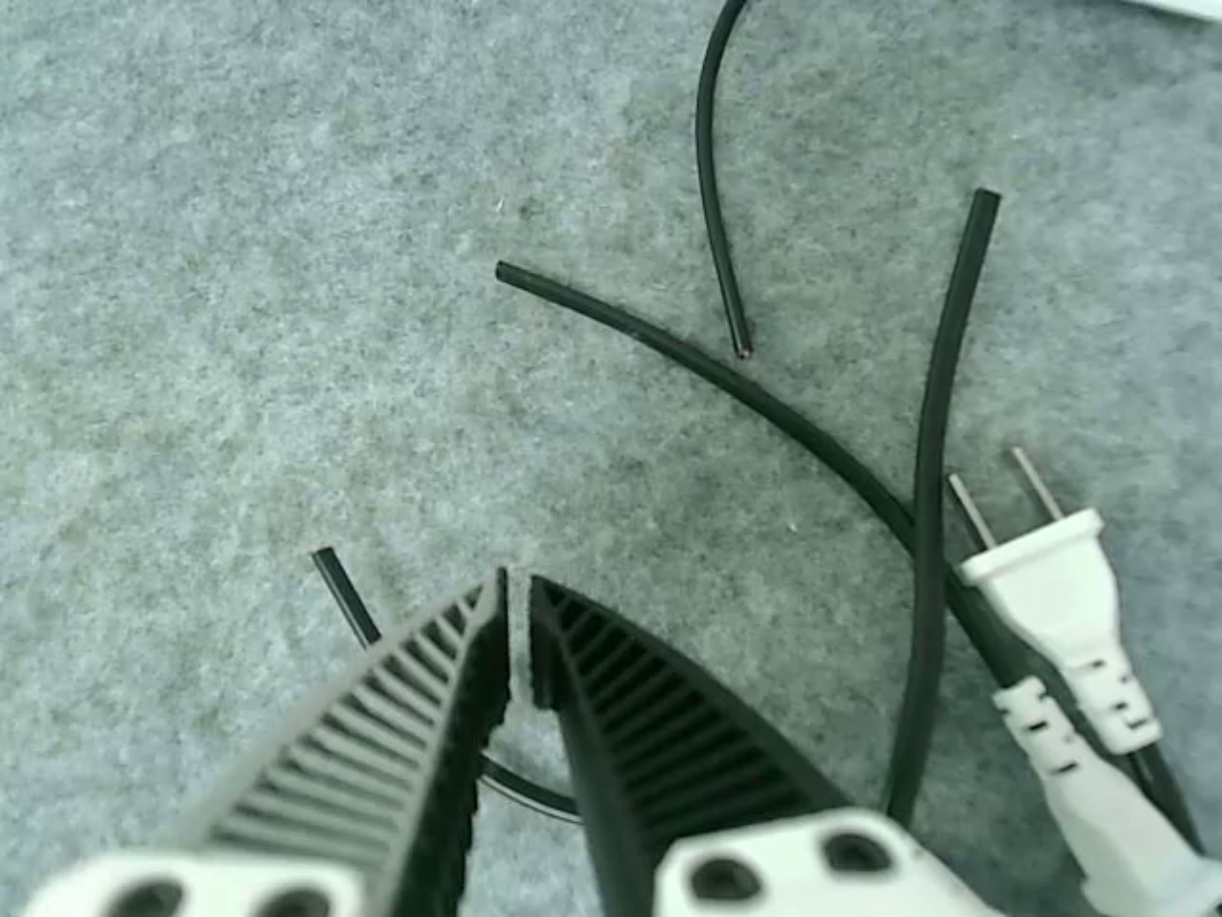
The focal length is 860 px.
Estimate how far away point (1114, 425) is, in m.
0.150
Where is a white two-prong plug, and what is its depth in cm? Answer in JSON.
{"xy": [1049, 583], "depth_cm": 13.7}
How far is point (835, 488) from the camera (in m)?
0.155
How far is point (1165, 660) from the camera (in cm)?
14.3
